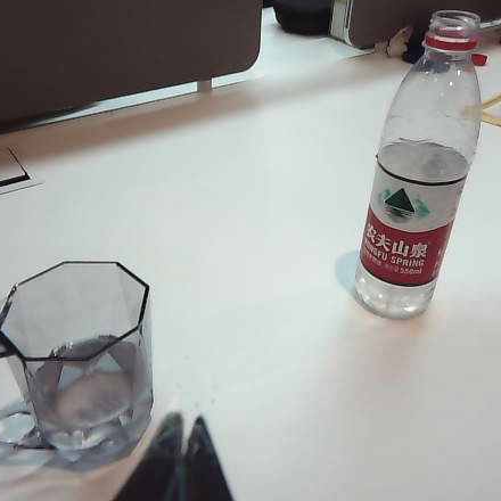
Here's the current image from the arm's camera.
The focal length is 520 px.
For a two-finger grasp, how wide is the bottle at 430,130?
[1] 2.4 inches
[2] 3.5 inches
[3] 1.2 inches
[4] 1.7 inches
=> [1] 2.4 inches
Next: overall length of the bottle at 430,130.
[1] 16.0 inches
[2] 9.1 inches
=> [2] 9.1 inches
